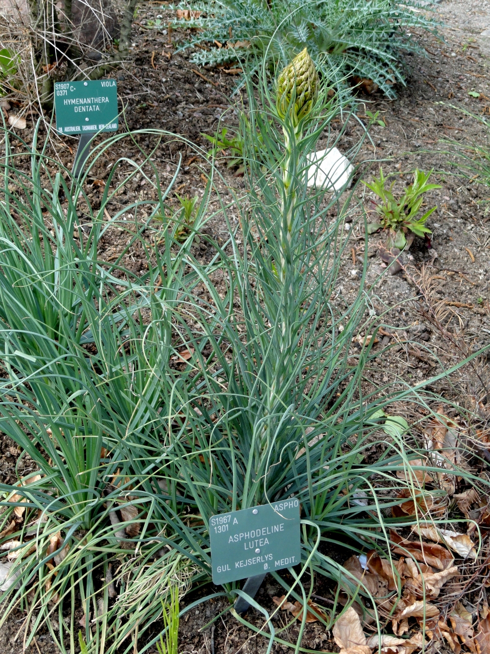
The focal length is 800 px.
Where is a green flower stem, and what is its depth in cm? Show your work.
Pixel: (293, 126)
Edge pixels: (282, 281), (305, 48)
Size in pixels = √((305 - 282)² + (281 - 48)²) = 234 px
Real size ≈ 25.0 cm
Depth = focal length × real size / size in pixels = 800 × 25.0 / 234 = 85.5 cm
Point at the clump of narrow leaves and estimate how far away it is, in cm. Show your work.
Pixel: (401, 209)
Edge pixels: (394, 247), (416, 169)
Size in pixels = √((416 - 394)² + (247 - 169)²) = 81 px
Real size ≈ 15.5 cm
Depth = focal length × real size / size in pixels = 800 × 15.5 / 81 = 153.1 cm
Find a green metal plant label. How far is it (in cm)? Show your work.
Pixel: (254, 541)
Edge pixels: (211, 560), (298, 520)
Size in pixels = √((298 - 211)² + (560 - 520)²) = 96 px
Real size ≈ 11.4 cm
Depth = focal length × real size / size in pixels = 800 × 11.4 / 96 = 95.0 cm
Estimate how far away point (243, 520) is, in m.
0.936
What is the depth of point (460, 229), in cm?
166.2
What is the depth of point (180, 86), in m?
1.836
